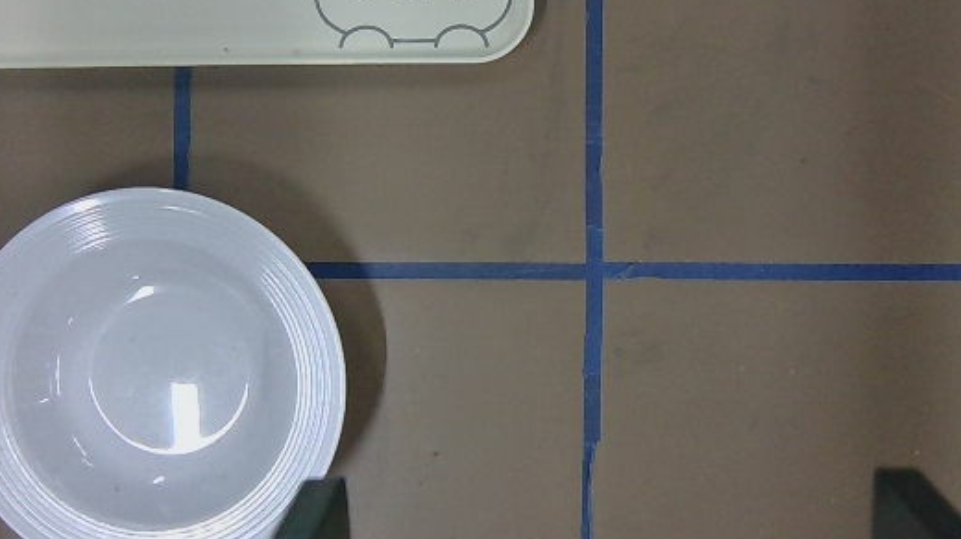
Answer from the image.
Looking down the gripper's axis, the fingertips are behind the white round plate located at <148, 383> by 0.335 m.
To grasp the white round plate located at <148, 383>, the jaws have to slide left.
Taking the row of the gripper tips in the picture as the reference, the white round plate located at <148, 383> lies above it.
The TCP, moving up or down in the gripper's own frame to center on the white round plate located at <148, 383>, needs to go 0.098 m down.
